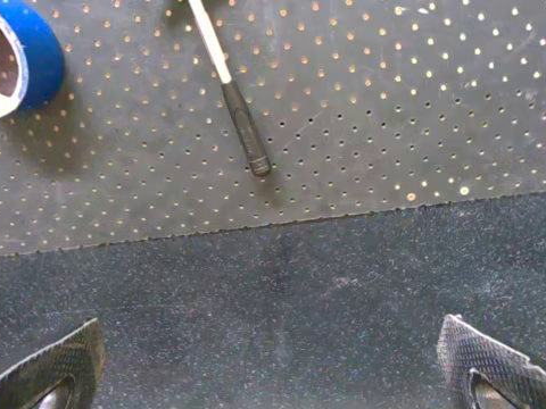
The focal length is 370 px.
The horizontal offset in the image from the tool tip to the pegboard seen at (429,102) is 5 inches right.
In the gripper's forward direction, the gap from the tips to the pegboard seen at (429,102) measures 10 inches.
